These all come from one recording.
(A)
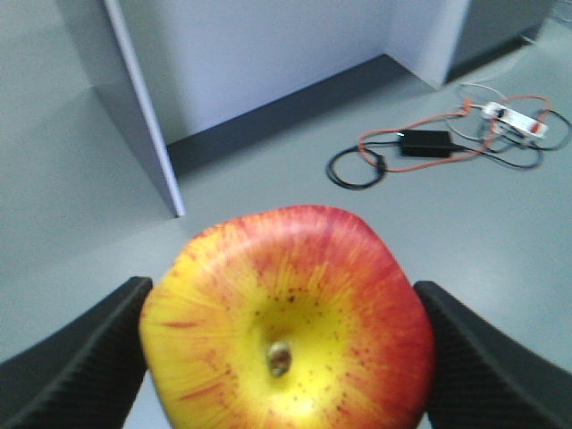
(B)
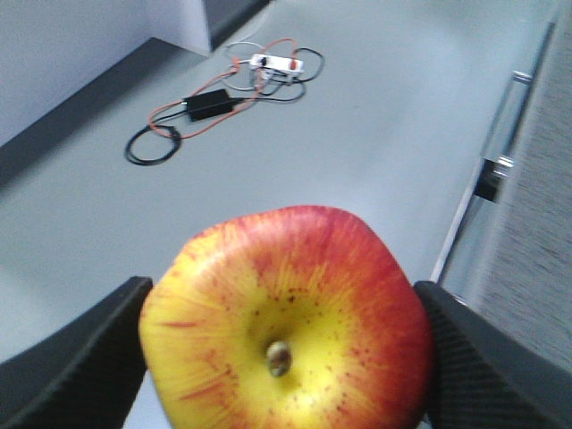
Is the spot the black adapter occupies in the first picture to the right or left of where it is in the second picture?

right

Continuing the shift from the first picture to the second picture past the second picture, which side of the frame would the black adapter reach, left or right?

left

